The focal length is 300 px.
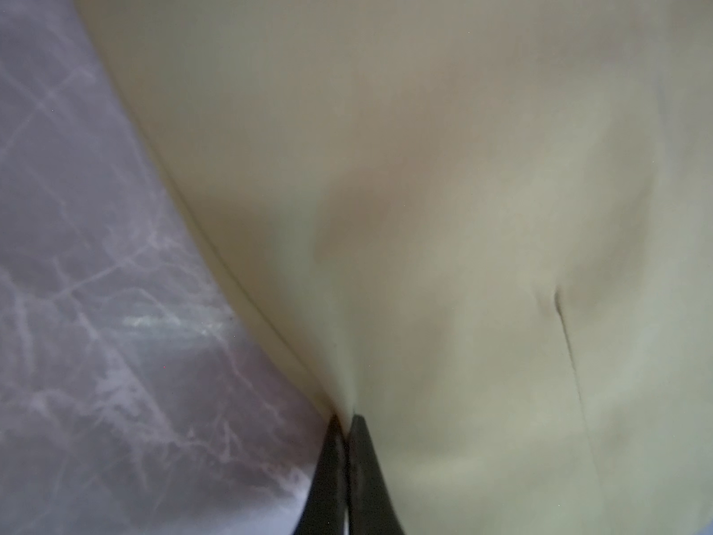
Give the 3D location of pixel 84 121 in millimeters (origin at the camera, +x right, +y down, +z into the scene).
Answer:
(-67, -34, 72)

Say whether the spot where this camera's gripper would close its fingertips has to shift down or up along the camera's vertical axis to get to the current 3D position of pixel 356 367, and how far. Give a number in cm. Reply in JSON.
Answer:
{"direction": "up", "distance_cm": 2.0}

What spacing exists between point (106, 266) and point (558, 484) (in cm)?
15.8

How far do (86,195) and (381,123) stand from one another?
78 mm

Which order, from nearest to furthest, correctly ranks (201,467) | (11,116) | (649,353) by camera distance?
1. (11,116)
2. (201,467)
3. (649,353)

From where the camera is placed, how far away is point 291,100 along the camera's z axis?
0.078 metres

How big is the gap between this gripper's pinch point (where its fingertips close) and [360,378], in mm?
17

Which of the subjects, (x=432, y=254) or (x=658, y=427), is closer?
(x=432, y=254)

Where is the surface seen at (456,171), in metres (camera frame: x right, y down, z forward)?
(0.028, -0.026, 0.086)

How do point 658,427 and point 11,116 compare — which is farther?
point 658,427

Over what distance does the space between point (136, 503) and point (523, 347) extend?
0.125m

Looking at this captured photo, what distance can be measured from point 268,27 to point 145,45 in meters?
0.031

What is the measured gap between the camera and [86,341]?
7.8 cm

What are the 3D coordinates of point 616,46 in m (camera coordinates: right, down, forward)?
(0.079, -0.063, 0.093)

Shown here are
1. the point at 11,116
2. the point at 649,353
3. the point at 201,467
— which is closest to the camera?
the point at 11,116

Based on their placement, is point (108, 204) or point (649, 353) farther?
point (649, 353)

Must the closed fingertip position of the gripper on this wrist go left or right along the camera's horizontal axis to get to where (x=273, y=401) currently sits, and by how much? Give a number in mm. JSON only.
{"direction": "left", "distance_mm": 22}

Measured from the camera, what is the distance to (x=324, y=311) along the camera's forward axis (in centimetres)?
9.1

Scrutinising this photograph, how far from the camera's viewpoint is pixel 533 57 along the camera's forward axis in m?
0.086

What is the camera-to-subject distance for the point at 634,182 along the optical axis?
3.95 inches

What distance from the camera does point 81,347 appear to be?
0.254 feet

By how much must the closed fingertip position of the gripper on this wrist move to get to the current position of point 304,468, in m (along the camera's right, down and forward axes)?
(-0.013, 0.012, 0.003)

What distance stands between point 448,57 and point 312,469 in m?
0.123

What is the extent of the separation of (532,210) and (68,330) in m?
0.134

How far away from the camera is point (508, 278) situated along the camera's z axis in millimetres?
94

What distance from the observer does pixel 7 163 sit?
0.069m

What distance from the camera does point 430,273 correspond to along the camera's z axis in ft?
0.296
